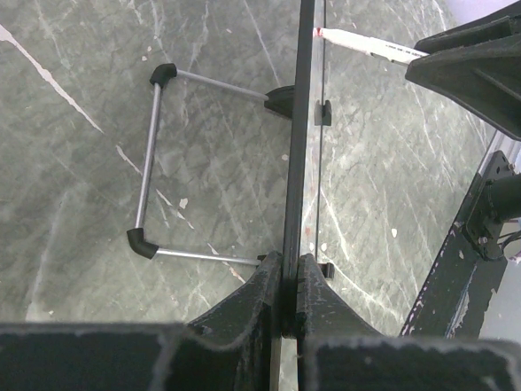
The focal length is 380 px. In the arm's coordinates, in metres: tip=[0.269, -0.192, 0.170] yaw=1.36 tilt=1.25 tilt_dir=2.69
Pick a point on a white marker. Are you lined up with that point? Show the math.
White marker: at (373, 46)
Where the gripper would land if lowered straight down: (168, 289)
Offset right in the picture: about 0.053 m
Offset up in the picture: about 0.128 m
Picture right, in the arm's axes = (cos(yaw), sin(yaw)) = (cos(1.36), sin(1.36)) = (0.209, 0.978)
Picture up, in the arm's axes = (-sin(yaw), cos(yaw)) = (-0.978, 0.209)
Move = offset right * picture right + offset up * picture up = 0.053 * (0.209, 0.978) + 0.128 * (-0.978, 0.209) = (-0.114, 0.079) m
Target = tip + move = (0.269, -0.192) + (-0.114, 0.079) = (0.155, -0.113) m
Distance to move = sqrt((-0.114)^2 + 0.079^2) = 0.139 m
Lined up (within 0.02 m)? 0.139 >= 0.02, so no
